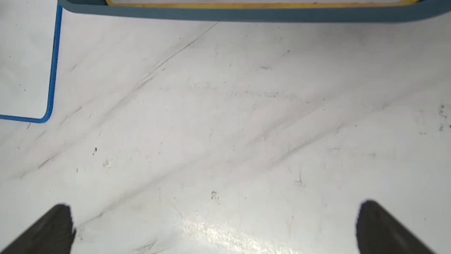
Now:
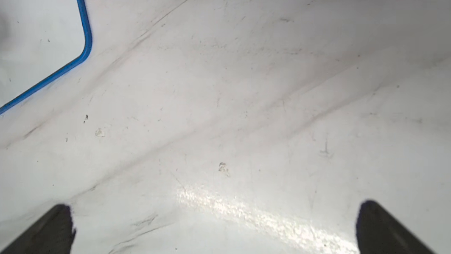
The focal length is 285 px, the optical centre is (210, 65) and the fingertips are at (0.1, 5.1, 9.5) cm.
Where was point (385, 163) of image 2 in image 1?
[349, 192]
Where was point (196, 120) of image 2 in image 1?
[191, 153]
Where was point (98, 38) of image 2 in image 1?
[107, 78]
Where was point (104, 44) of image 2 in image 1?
[113, 84]
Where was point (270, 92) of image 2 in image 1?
[254, 129]
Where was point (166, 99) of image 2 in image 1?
[166, 134]
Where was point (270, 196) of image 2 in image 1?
[254, 221]
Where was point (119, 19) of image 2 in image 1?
[126, 63]
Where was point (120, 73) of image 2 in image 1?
[126, 110]
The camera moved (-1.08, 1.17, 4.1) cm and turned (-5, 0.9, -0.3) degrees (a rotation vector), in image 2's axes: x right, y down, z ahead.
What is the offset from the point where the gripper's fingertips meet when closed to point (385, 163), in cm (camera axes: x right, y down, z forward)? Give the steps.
Match in image 1: (349, 192)
Lens distortion: small
With the camera's turn undone = (349, 192) rotated by (5, -0.9, 0.3) degrees = (338, 163)
Parallax in x = 338 - 385 = -47 px
Pixels from centre = 338 - 210 = 128 px
Depth = (focal length * move right - pixels from centre * move ahead) / parallax = (285 * (-1.08) - 128 * 4.1) / (-47) = (-307.8 - 524.8) / (-47) = -832.6 / (-47) = 17.7 cm
Right of the camera ≈ 10.9 cm
Down from the camera ≈ 5.7 cm
From the fingertips = (right, down, depth) - fingertips = (10.9, 5.7, 17.7) - (0.1, 5.1, 9.5) = (10.8, 0.6, 8.2) cm
Between the fingers? no
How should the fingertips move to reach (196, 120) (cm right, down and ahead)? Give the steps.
Match in image 1: (191, 153)
Lens distortion: small
With the camera's turn undone = (191, 153) rotated by (5, -0.9, 0.3) degrees = (187, 126)
Parallax in x = 187 - 196 = -9 px, too small to triangulate
Estimated depth ≈ 23.8 cm
Right of the camera ≈ -1.2 cm
Down from the camera ≈ 4.3 cm
From the fingertips = (right, down, depth) - fingertips = (-1.2, 4.3, 23.8) - (0.1, 5.1, 9.5) = (-1.3, -0.8, 14.3) cm
Between the fingers? no
